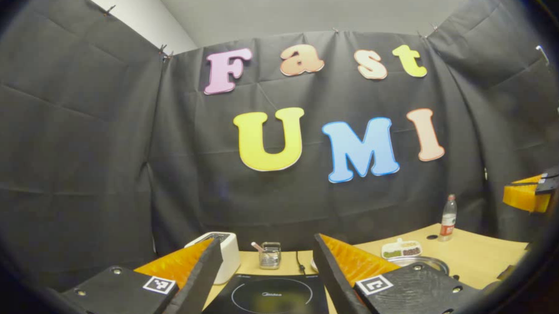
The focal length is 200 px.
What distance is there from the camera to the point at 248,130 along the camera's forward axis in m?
0.994

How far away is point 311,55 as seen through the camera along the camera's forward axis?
108.0 centimetres

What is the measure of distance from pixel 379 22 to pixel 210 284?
3.016 m

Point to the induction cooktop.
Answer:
(268, 302)

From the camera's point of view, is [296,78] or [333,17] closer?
[296,78]

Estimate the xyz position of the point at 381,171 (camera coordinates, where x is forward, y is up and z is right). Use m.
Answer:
(0.919, -0.095, 0.516)

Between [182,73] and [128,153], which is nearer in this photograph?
[128,153]

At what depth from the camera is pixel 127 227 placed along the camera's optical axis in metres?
0.711

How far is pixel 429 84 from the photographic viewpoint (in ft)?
3.112

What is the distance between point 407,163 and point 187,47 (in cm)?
274.5

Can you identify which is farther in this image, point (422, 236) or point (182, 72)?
point (182, 72)

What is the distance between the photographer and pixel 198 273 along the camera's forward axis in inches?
3.79

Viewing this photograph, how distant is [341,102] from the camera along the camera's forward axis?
99.8cm

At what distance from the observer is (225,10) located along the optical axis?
1.818 meters

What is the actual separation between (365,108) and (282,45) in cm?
71.3

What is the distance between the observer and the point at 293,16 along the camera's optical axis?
1948mm

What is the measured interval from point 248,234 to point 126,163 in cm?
75.3

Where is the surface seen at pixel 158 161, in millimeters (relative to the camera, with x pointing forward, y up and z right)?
(972, -45, -675)
